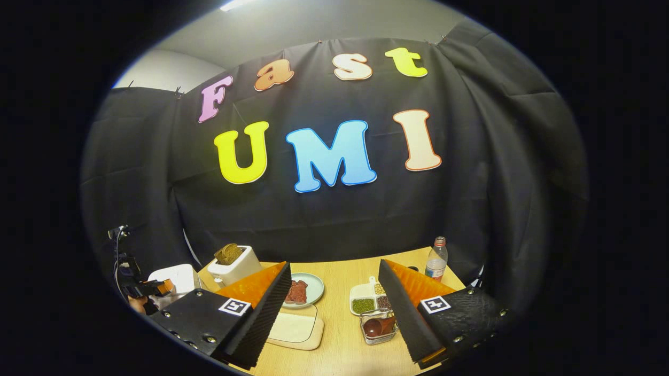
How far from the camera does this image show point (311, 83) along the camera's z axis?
660 mm

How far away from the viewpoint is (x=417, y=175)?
2.144 ft

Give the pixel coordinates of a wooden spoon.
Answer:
(378, 326)

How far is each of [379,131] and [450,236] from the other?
622 millimetres

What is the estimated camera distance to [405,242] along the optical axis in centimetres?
68.1

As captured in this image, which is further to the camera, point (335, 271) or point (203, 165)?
point (203, 165)

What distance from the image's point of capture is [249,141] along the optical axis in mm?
687

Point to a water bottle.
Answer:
[436, 259]

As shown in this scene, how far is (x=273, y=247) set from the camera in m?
0.729

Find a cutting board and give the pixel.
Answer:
[296,330]

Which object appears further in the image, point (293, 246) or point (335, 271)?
point (293, 246)

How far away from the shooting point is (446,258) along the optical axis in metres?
0.348

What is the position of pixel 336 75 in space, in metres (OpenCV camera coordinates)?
(0.010, -0.614, 0.655)

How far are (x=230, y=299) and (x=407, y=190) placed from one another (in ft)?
2.303

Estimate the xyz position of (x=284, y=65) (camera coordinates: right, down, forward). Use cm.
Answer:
(-26.3, -73.1, 65.4)

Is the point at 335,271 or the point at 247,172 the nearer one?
the point at 335,271

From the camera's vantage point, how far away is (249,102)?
67.1cm

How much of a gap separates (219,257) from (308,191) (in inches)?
17.96

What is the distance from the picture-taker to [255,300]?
0.072 m

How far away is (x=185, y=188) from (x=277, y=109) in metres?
0.717
